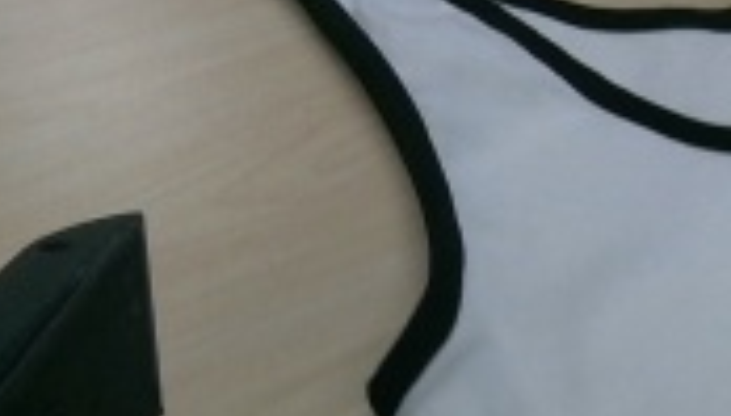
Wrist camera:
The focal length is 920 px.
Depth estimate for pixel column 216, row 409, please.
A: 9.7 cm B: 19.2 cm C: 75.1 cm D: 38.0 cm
B
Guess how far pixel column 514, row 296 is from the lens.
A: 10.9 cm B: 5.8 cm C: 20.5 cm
C
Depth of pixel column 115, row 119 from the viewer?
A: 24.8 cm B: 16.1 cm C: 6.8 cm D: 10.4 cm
A
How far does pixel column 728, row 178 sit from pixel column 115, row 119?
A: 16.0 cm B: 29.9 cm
A
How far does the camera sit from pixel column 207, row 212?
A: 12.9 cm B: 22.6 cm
B
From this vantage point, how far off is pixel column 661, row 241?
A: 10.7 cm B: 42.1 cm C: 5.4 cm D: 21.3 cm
D
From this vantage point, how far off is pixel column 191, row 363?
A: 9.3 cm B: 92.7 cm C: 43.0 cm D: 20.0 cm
D
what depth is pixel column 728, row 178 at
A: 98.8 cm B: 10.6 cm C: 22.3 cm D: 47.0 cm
C
